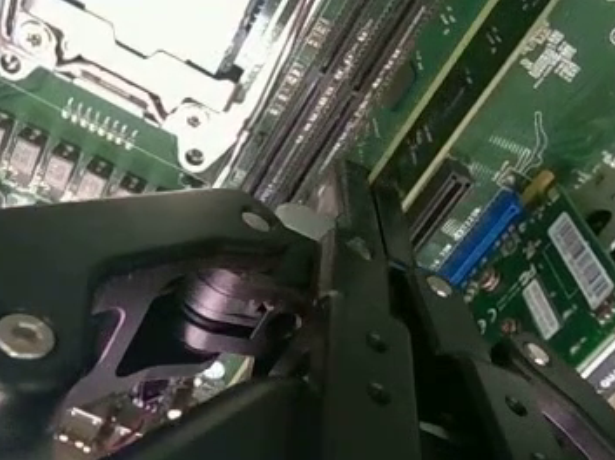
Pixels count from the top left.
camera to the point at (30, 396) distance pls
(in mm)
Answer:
67 millimetres, roughly.
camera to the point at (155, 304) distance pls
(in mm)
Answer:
109 millimetres, roughly.
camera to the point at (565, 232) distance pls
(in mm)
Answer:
171 millimetres, roughly.
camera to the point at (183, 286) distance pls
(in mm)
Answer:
110 millimetres, roughly.
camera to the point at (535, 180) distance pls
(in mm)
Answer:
196 millimetres, roughly.
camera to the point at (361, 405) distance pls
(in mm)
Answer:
81 millimetres, roughly.
